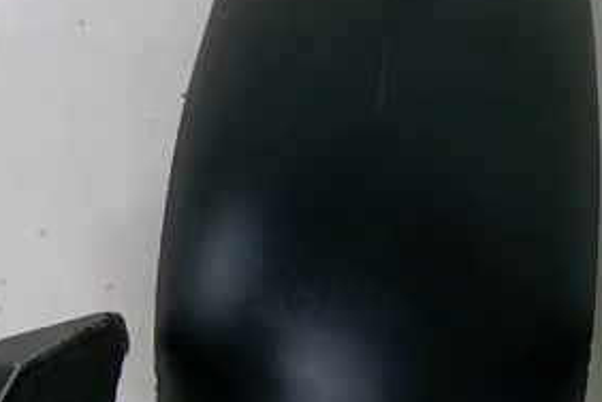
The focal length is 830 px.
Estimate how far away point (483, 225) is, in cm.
9.8
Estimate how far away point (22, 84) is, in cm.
14.0
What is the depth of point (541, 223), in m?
0.101
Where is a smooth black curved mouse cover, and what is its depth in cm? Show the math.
Location: (381, 244)
Edge pixels: (163, 249), (593, 280)
Span in the image = sqrt((593 - 163)**2 + (280 - 249)**2) = 431 px
True span ~ 5.5 cm
Depth = focal length * true span / span in the image = 830 * 5.5 / 431 = 10.6 cm
